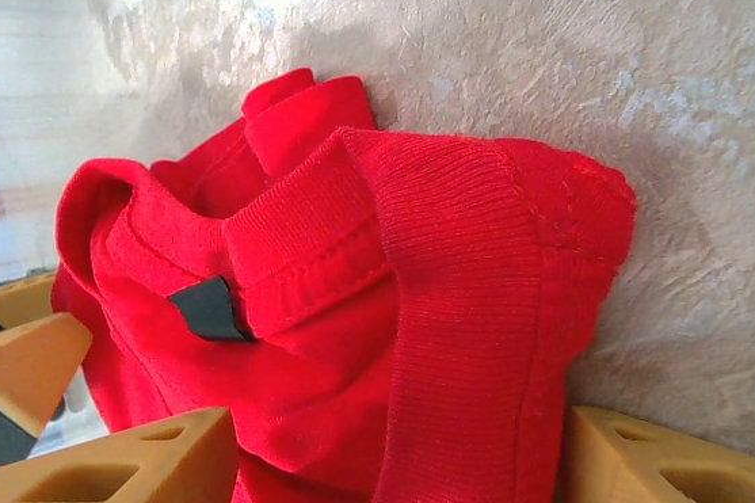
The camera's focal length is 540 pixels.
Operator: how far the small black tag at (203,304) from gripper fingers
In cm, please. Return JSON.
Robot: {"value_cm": 5.5}
